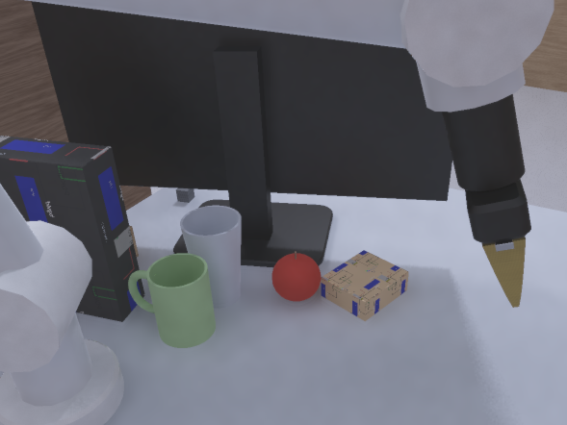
Assess if the surface at (68, 260) is at a larger distance from the camera than the box seen at (364, 285).
no
Measured from the camera, is the mug seen at (178, 305) farther than the surface at (169, 246)?
no
How far is the cup seen at (217, 248) from me, looking through this camera? No need to be exact.
Maybe 647 mm.
For this image, determine the depth of the surface at (321, 229). No need to be exact.
Roughly 836 mm from the viewpoint.
Between the cup seen at (217, 248) and the mug seen at (178, 305), how far is it? No need to be exact.
81 mm
In three-dimensional space, how far apart are the box seen at (364, 285) and the surface at (68, 260)? No need to be exact.
They're about 344 mm apart.
how far is the surface at (226, 33) from the surface at (290, 265) in real life
No need to be exact.
Just about 299 mm.
